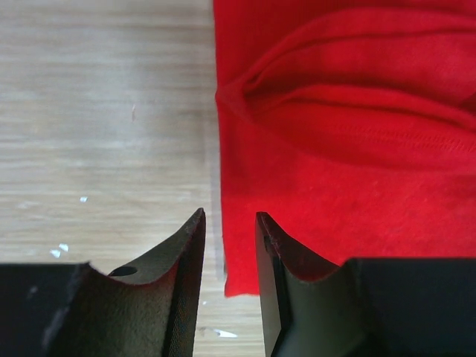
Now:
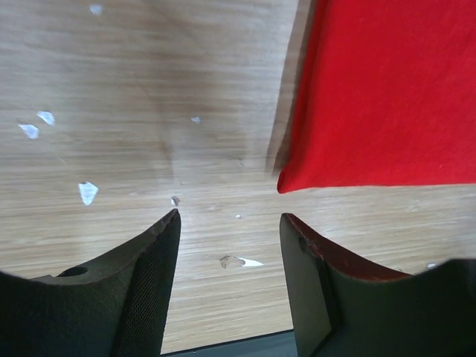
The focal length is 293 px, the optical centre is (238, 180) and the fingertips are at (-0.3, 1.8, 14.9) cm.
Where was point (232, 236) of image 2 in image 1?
[204, 315]
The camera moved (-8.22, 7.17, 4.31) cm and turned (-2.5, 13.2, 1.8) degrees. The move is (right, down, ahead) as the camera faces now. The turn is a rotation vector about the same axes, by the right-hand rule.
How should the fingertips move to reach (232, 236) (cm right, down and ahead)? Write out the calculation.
In image 1: (204, 315)
Lens distortion: small
Corrected for the turn = (204, 315) rotated by (2.5, -13.2, -1.8) degrees = (138, 309)
Disparity in x = 138 - 232 = -94 px
Pixels from centre = 138 - 238 = -100 px
Depth = (focal length * move right - pixels from centre * move ahead) / disparity = (293 * (-8.22) - (-100) * 4.31) / (-94) = (-2408.46 - (-431)) / (-94) = -1977.46 / (-94) = 21.0 cm
Right of the camera = (x - centre x) * depth / focal length = (232 - 238) * 21.0 / 293 = -0.4 cm
Down from the camera = (y - centre y) * depth / focal length = (236 - 180) * 21.0 / 293 = 4.0 cm
From the fingertips = (right, down, depth) - fingertips = (-0.4, 4.0, 21.0) - (-0.3, 1.8, 14.9) = (-0.1, 2.2, 6.1) cm
Would the fingertips close on that exact spot? no
